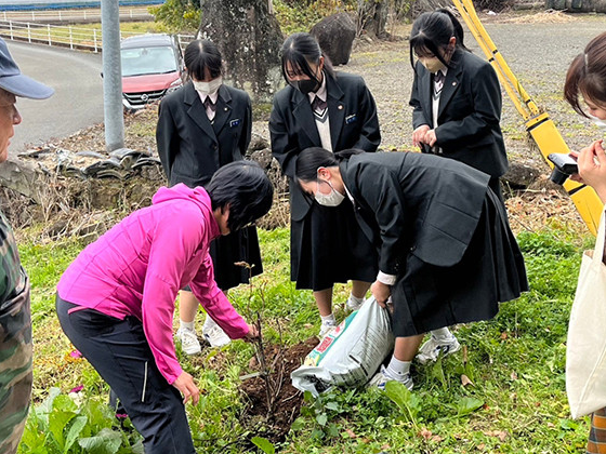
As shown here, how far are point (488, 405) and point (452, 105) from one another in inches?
68.1

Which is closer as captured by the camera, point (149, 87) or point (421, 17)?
point (421, 17)

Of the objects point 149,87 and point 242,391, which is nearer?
point 242,391

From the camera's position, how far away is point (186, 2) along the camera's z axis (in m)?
24.3

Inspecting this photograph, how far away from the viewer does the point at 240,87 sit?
11511mm

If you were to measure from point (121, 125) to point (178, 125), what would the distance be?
3787 millimetres

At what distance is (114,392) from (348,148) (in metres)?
2.05

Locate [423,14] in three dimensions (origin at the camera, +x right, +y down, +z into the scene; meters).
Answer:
(0.73, -1.28, 4.30)

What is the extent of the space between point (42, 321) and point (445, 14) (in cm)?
353

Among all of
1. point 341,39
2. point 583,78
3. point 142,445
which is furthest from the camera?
point 341,39

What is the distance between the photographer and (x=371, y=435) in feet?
11.1

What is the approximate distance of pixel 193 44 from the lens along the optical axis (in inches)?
183

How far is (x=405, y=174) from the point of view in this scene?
3490 millimetres

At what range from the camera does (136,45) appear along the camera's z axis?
1402 cm

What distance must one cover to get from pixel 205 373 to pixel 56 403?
0.93 metres

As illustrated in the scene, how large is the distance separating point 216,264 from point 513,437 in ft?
6.96

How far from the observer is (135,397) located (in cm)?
271

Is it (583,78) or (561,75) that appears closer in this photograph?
(583,78)

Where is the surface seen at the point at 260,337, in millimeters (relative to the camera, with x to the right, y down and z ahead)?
(-204, 531, 3517)

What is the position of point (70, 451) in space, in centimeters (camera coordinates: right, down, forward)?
(-96, 93, 307)

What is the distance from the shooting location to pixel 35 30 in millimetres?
33310

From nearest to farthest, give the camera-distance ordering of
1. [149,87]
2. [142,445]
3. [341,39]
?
1. [142,445]
2. [149,87]
3. [341,39]

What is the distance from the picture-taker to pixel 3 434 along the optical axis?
73.9 inches
